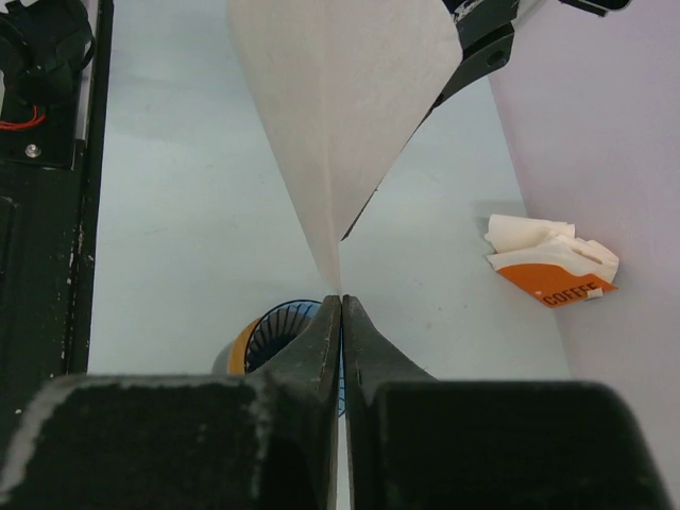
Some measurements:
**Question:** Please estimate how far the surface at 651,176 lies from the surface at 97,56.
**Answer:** 790 mm

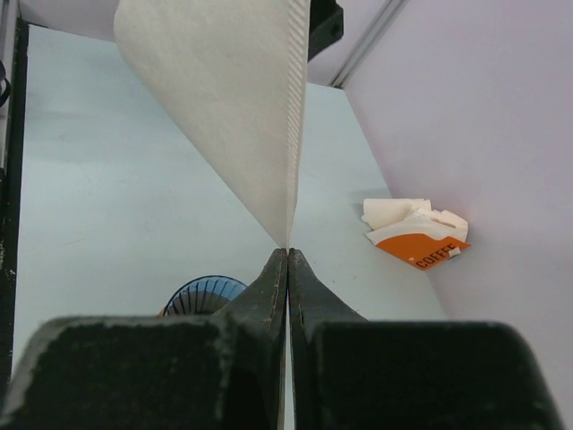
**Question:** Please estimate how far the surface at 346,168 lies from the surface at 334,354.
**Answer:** 790 mm

